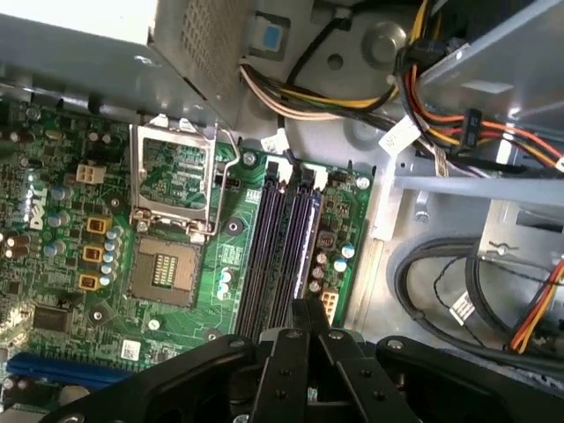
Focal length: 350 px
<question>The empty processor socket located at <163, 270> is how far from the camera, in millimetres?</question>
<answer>It's about 222 millimetres away.</answer>
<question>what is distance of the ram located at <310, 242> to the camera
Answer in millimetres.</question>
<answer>212 millimetres, roughly.</answer>
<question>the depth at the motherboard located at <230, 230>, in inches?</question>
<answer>The motherboard located at <230, 230> sits about 8.6 inches away.</answer>
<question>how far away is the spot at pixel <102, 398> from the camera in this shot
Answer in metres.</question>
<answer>The depth is 0.080 metres.</answer>
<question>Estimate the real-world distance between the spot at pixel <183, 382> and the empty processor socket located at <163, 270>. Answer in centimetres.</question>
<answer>I get 14.1 centimetres.</answer>
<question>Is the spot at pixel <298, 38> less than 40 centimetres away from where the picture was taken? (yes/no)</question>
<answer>Yes.</answer>
